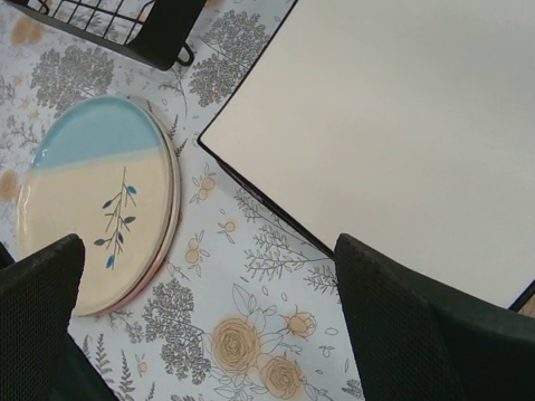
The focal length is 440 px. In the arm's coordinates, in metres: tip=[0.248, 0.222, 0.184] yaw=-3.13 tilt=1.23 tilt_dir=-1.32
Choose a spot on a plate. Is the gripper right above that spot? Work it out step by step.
Plate: pixel (97, 182)
Where the gripper would land: (336, 274)
Gap right in the picture ~ -0.225 m
Gap up in the picture ~ 0.097 m
Picture right, in the arm's axes = (cos(yaw), sin(yaw)) = (cos(-3.13), sin(-3.13)) = (-1.000, -0.012)
Picture up, in the arm's axes = (-sin(yaw), cos(yaw)) = (0.012, -1.000)
Move = gap right * picture right + gap up * picture up = -0.225 * (-1.000, -0.012) + 0.097 * (0.012, -1.000) = (0.226, -0.094) m
Target = tip + move = (0.248, 0.222) + (0.226, -0.094) = (0.474, 0.128) m
Length of the move = sqrt(0.226**2 + (-0.094)**2) = 0.245 m
Lined up (within 0.02 m)? 0.245 >= 0.02, so no
